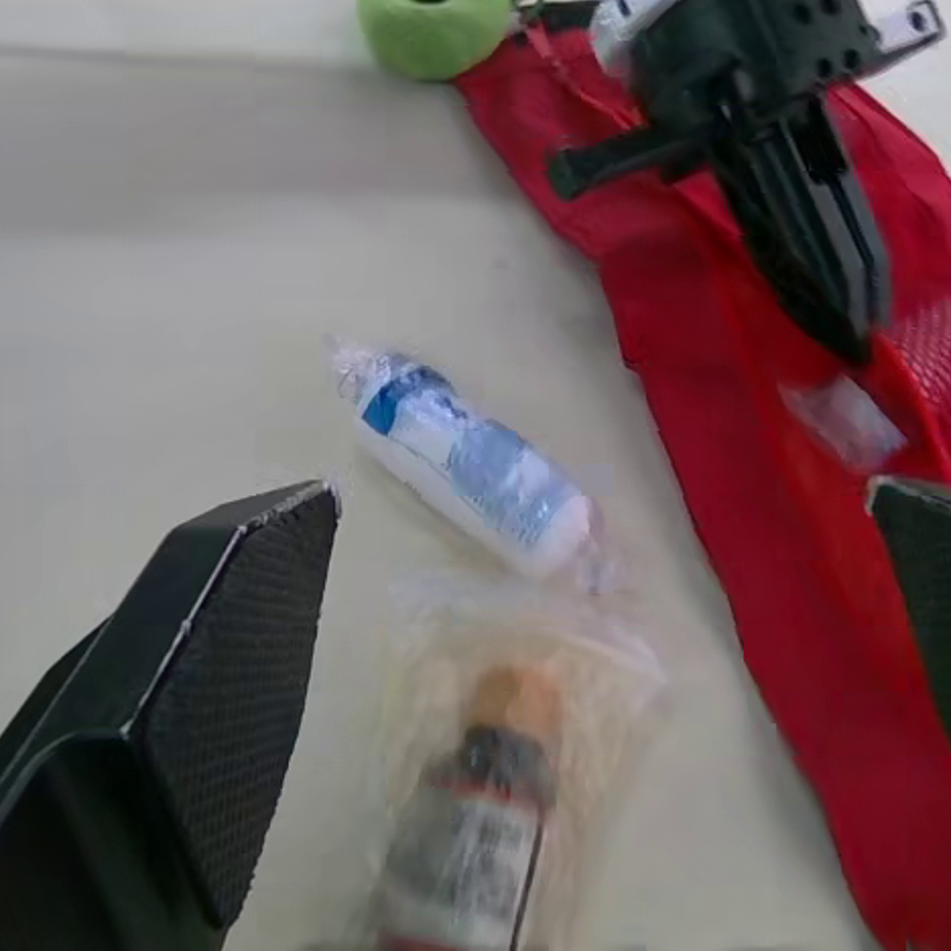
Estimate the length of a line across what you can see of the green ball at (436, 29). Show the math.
True size ≈ 5.5 cm
Edge pixels: (360, 29), (509, 29)
Size in the image = 509 - 360 = 149 px
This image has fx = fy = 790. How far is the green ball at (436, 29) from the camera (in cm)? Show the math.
Distance = focal length · true size / size in the image = 790 · 5.5 / 149 = 29.2 cm
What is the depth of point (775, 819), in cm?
18.4
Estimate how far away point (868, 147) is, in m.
0.300
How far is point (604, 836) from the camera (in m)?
0.169
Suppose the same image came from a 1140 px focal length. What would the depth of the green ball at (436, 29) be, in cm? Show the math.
Distance = focal length · true size / size in the image = 1140 · 5.5 / 149 = 42.1 cm
